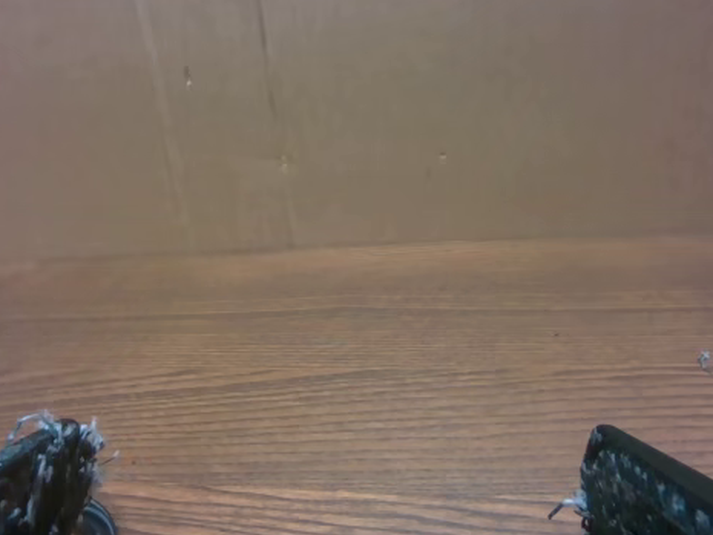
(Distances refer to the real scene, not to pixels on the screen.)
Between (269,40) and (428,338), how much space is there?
0.37 m

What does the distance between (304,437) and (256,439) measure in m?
0.03

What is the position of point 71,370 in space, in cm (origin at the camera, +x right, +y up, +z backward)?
(-26.1, -9.4, -44.6)

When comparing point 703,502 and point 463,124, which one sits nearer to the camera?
point 703,502

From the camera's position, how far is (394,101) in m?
0.56

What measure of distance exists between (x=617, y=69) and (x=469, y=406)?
0.39 metres

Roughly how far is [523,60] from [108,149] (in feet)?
1.65

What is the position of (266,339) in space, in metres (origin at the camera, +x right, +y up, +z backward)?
(-0.084, -0.067, -0.462)

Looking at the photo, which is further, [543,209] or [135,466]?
[543,209]

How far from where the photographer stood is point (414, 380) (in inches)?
15.36

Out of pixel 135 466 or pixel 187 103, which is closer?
pixel 135 466

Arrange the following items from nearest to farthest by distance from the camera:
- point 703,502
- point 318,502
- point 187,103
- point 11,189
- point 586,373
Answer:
point 703,502 → point 318,502 → point 586,373 → point 187,103 → point 11,189

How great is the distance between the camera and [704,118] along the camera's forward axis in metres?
0.52

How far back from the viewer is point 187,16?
0.54m

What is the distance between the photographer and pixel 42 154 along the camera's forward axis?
0.63 metres

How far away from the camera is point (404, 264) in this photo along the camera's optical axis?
574 mm

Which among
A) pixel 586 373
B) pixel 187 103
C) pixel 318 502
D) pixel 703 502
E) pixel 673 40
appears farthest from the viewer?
pixel 187 103

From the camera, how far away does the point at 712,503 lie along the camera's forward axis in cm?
6.6

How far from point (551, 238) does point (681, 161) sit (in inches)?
6.10

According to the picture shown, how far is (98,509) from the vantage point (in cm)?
29.7

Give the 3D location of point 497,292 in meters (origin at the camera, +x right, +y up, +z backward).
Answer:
(0.140, -0.024, -0.500)

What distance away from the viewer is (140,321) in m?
0.52

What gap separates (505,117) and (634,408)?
13.16 inches
